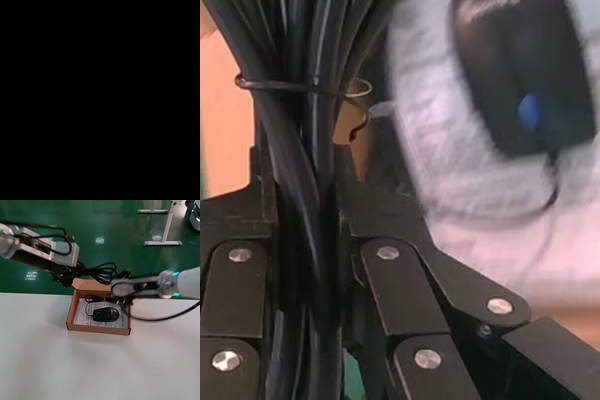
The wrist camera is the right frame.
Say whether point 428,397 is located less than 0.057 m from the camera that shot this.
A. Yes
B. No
B.
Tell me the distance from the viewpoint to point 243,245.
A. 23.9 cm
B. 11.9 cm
B.
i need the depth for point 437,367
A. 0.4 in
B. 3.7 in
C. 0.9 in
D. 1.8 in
B.
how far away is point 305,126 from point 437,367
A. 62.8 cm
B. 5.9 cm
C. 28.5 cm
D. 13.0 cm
B.
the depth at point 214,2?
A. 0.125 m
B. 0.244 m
A.
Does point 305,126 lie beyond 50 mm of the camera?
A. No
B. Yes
B.
